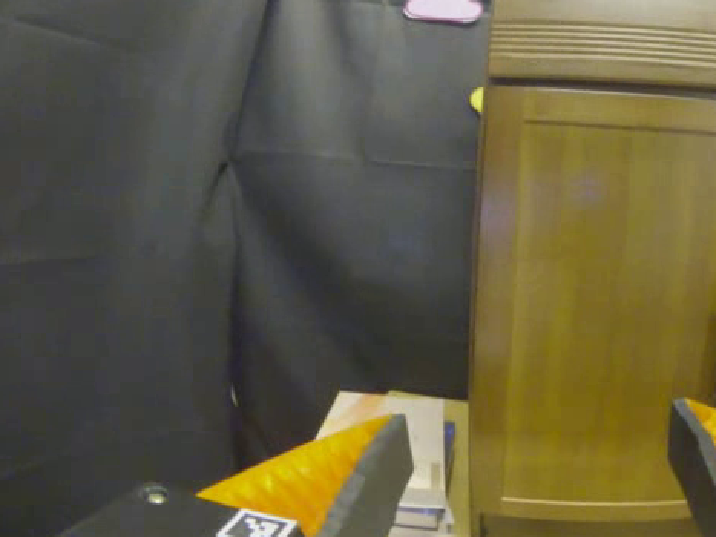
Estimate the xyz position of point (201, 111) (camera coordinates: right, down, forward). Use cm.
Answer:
(-30.8, -30.1, 83.9)

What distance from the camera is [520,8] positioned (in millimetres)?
314

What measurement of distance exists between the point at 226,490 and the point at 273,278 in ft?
2.743

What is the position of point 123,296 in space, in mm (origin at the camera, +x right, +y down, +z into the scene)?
(-411, 72, 777)

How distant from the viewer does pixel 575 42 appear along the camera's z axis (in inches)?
11.84

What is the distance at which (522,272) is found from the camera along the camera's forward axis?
35.8 cm

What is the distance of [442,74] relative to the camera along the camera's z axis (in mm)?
784

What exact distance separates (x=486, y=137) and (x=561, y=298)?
0.152 metres

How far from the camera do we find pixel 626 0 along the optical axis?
0.278 meters

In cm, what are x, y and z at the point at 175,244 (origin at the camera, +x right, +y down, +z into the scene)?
(-33.5, -3.3, 85.0)

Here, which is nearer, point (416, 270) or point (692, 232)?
point (692, 232)

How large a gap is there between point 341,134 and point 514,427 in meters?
0.644

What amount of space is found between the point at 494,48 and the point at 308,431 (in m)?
0.908

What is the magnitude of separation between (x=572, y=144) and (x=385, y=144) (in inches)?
21.43

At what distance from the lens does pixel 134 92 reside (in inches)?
28.21

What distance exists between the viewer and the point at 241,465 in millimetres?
1041

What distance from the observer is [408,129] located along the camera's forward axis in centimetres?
81.6

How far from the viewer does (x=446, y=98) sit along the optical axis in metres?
0.788

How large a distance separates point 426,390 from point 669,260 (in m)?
0.647

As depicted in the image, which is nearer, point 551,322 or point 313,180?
point 551,322

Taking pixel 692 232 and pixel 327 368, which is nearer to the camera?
pixel 692 232
